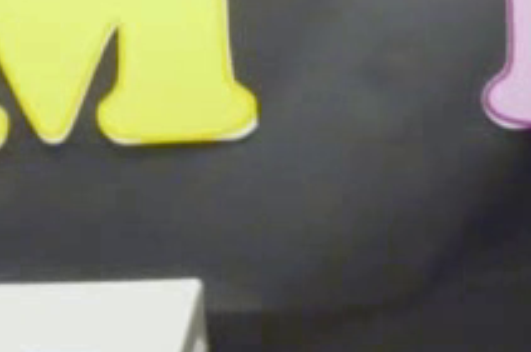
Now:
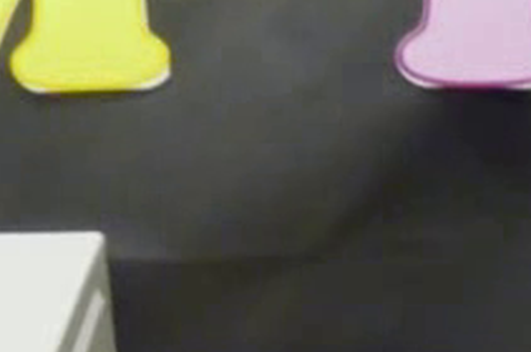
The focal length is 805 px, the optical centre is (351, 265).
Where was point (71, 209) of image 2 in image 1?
[164, 258]
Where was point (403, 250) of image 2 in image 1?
[495, 290]
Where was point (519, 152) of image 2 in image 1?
out of view
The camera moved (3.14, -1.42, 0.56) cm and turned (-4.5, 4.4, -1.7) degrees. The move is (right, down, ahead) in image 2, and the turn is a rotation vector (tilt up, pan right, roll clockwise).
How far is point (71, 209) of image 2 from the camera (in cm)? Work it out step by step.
In image 1: (164, 258)
Lens distortion: too large to triangulate
Estimated depth ≈ 74.9 cm
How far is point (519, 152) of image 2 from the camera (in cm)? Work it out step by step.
In image 1: out of view, so can't triangulate
Estimated depth ≈ 79.0 cm
